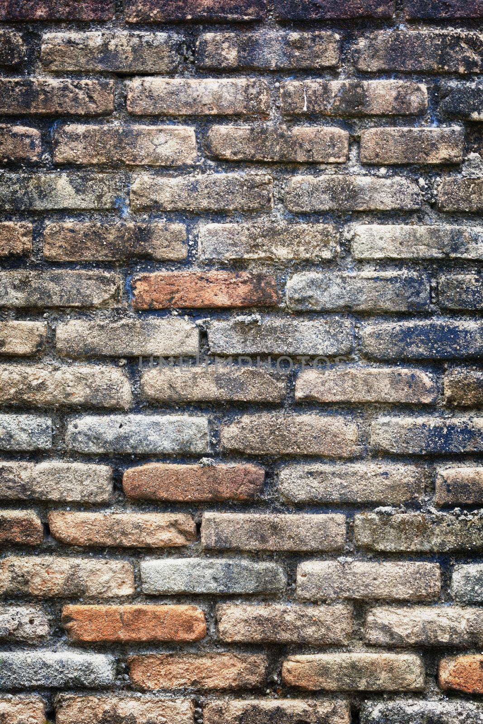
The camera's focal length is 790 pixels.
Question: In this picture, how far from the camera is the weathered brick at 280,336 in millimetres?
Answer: 1153

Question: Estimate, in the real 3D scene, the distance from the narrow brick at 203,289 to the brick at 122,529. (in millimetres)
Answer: 365

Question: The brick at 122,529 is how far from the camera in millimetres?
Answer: 1143

